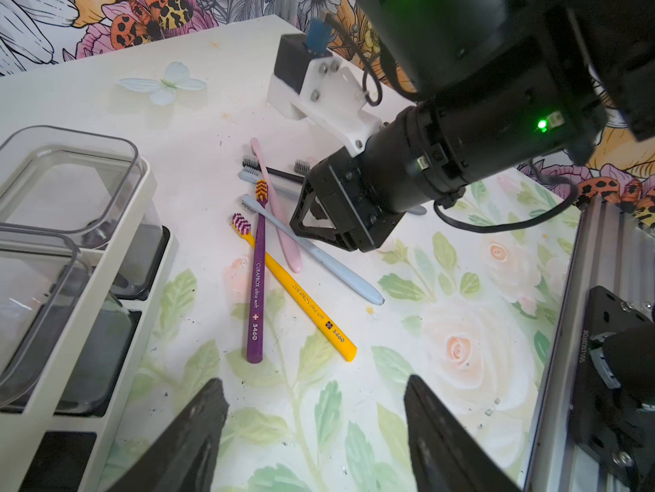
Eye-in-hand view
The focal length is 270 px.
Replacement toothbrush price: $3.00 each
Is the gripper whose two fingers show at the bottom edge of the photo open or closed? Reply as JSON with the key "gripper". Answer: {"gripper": "open"}
From where this photo was taken, how far away is the crossing yellow toothbrush at 311,304? Answer: about 26.8 centimeters
Who's closer to the camera, the purple toothbrush at 255,294 or the surface at 71,469? Answer: the surface at 71,469
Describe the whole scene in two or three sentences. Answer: Several toothbrushes in different colours lie in a loose pile on a white surface with a floral pattern. A black robot arm reaches in from the upper right, and a white rack with clear containers stands on the left. Two dark gripper fingers show at the bottom edge.
At what distance from the camera does the surface at 64,372 appear? Answer: about 13.4 centimeters
Do you think the surface at 236,174 or the surface at 89,441 is closer to the camera? Answer: the surface at 89,441
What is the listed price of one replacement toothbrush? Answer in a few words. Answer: $3.00 each
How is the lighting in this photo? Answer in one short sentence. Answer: The scene is brightly lit, with some glare on the table surface.
